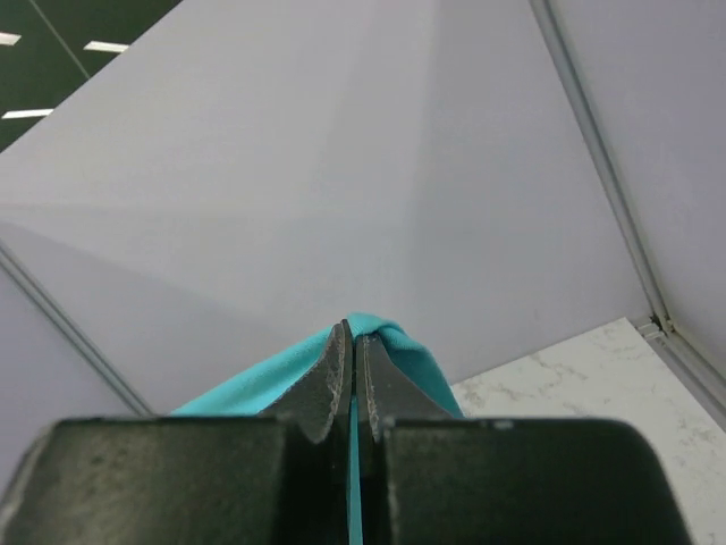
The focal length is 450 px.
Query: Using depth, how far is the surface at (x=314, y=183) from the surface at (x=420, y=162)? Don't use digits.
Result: twenty centimetres
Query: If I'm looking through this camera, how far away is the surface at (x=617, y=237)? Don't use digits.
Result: eighty-three centimetres
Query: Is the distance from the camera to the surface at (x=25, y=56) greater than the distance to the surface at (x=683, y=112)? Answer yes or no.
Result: yes
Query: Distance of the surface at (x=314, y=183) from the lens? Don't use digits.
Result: eighty-five centimetres
